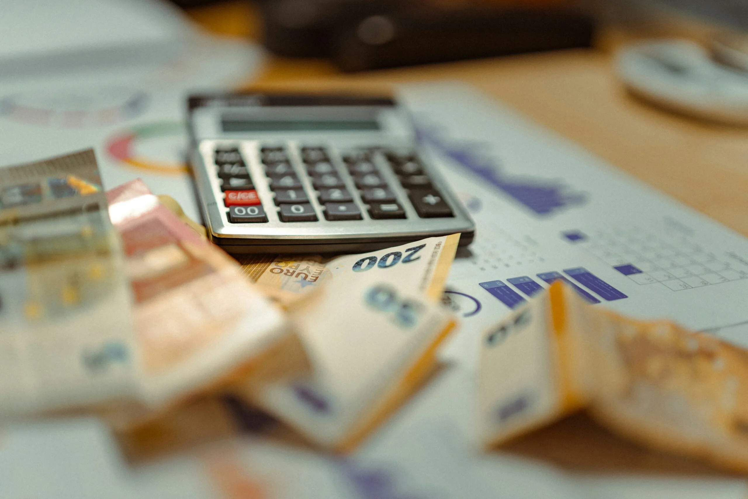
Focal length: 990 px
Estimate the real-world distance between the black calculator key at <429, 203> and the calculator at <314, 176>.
Approximately 2 inches

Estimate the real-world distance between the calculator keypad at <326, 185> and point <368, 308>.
Approximately 4 inches

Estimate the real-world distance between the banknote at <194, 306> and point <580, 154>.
Approximately 10 inches

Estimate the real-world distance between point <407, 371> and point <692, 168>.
Approximately 10 inches

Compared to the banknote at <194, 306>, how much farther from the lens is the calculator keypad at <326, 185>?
Approximately 3 inches

